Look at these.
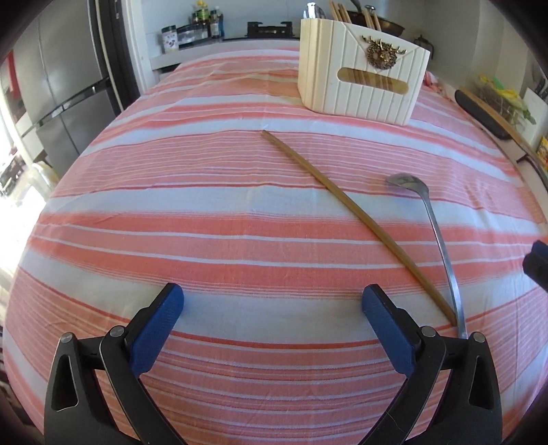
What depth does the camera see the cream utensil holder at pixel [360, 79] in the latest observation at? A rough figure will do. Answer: 19 cm
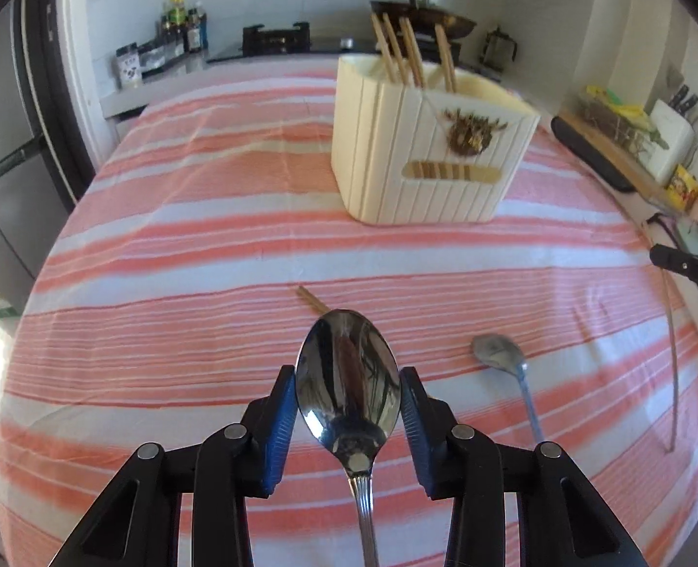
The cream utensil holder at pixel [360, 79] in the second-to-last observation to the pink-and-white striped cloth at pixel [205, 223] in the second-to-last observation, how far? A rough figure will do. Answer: 23 cm
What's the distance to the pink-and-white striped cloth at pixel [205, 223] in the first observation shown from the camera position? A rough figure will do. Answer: 14 cm
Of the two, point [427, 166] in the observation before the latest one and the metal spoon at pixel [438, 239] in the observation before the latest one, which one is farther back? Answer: Point [427, 166] in the observation before the latest one
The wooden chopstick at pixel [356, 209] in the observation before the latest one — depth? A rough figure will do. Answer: 14 cm
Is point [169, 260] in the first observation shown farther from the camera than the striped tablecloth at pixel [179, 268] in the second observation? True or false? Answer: False
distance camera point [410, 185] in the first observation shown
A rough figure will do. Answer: 14 cm
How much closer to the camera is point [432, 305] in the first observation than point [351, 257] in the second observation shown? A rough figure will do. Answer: 13 cm
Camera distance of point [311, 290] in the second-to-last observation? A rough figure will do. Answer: 11 cm
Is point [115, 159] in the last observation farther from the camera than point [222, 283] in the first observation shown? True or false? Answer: True
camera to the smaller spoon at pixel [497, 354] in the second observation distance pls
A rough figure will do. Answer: 18 cm
